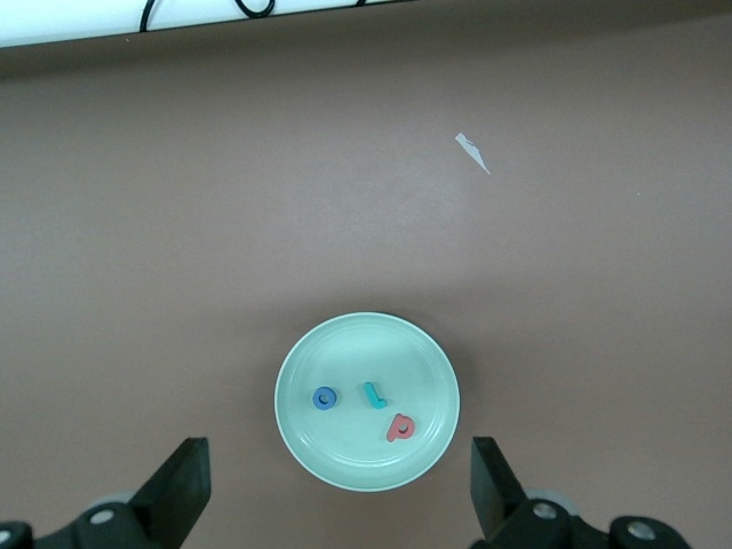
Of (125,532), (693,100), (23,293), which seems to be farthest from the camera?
(23,293)

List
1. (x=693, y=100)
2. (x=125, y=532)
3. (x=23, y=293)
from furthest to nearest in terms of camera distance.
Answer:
(x=23, y=293), (x=693, y=100), (x=125, y=532)

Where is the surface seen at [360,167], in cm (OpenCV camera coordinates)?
(-0.9, -12.1, 47.8)

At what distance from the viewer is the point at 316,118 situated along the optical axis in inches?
18.71

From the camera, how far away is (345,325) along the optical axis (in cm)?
48.1

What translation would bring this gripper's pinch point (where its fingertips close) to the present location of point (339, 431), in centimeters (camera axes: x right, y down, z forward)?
(-2.4, 10.9, 33.4)

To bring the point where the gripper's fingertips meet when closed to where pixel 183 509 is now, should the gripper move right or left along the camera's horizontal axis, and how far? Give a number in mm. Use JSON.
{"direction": "left", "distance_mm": 44}

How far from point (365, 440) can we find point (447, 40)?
44.4 cm

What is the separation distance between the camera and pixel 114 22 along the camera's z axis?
1.537ft

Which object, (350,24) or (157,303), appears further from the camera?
(157,303)

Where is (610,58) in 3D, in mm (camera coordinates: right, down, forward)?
(252, -231, 460)

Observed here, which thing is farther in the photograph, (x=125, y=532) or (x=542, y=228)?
(x=542, y=228)

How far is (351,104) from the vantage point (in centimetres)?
47.3

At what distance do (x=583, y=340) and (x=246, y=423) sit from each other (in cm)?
38.9

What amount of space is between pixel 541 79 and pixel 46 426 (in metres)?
0.68

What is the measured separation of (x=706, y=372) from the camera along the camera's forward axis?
18.99 inches

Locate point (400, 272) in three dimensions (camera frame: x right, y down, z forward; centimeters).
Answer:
(3.4, -0.7, 48.6)

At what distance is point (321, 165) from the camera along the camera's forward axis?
47.9 centimetres

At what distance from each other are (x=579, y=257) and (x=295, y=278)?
1.015 feet

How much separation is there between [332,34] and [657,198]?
0.39m

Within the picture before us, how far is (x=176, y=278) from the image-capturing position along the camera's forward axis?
0.49 meters

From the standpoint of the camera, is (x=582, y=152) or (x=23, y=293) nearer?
(x=582, y=152)

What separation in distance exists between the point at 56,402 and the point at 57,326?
0.09 m

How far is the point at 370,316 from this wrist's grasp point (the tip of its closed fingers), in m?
0.31

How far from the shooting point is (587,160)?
0.47 metres

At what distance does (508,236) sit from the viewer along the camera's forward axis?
47.9 centimetres

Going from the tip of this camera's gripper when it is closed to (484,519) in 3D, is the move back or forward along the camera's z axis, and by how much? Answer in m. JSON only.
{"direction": "back", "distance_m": 0.033}
